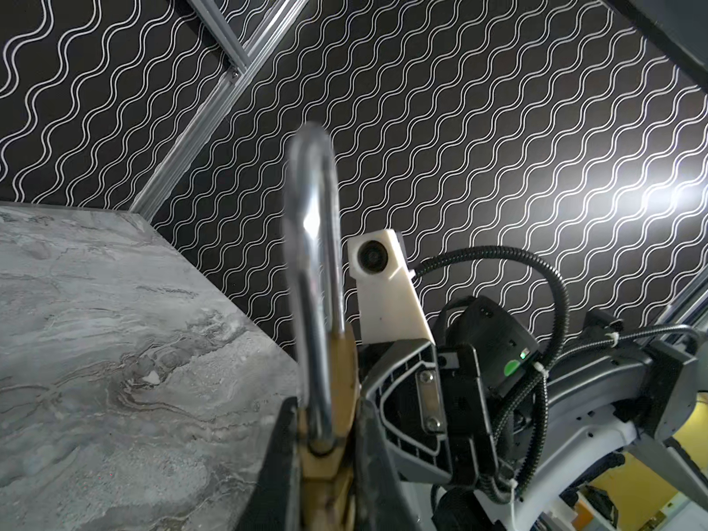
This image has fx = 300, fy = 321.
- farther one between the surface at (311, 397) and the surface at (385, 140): The surface at (385, 140)
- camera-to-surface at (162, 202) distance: 68.1 cm
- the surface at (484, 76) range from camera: 62.7 cm
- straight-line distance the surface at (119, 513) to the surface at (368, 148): 64.1 cm
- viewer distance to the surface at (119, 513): 24.3 cm
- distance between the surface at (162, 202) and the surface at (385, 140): 54.8 cm
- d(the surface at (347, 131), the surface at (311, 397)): 66.1 cm
